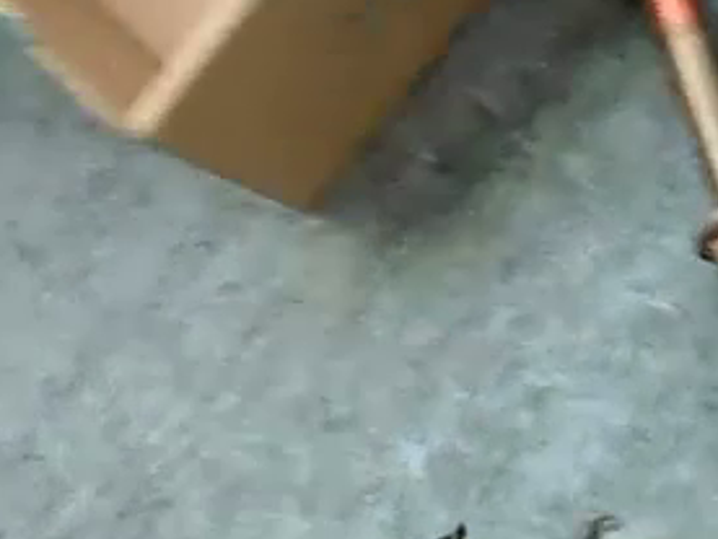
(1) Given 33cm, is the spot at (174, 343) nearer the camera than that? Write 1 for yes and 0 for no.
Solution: 1
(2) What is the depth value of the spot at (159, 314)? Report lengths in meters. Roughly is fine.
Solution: 0.26m
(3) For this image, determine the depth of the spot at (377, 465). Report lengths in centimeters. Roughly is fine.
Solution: 22cm
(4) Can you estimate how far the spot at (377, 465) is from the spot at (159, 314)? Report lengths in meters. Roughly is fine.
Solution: 0.06m
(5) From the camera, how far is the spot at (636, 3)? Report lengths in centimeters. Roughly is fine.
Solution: 22cm
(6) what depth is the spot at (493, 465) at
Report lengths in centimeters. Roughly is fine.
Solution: 21cm
